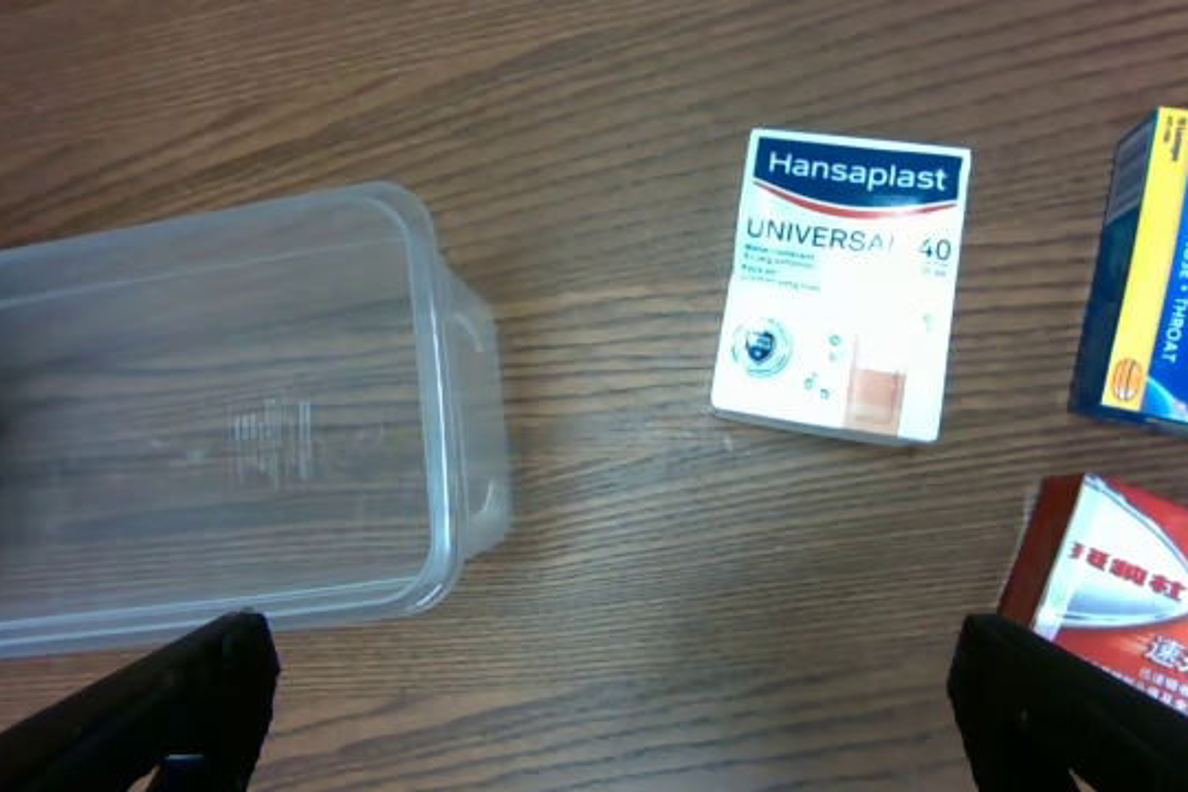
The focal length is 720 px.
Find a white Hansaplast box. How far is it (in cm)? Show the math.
Location: (841, 289)
Edges: (822, 433), (857, 138)
Size in pixels = sqrt((857 - 822)**2 + (433 - 138)**2) = 297 px
Real size ~ 11.0 cm
Depth = focal length * real size / size in pixels = 720 * 11.0 / 297 = 26.7 cm
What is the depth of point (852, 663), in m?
0.28
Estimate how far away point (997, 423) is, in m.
0.28
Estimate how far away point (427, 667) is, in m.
0.30
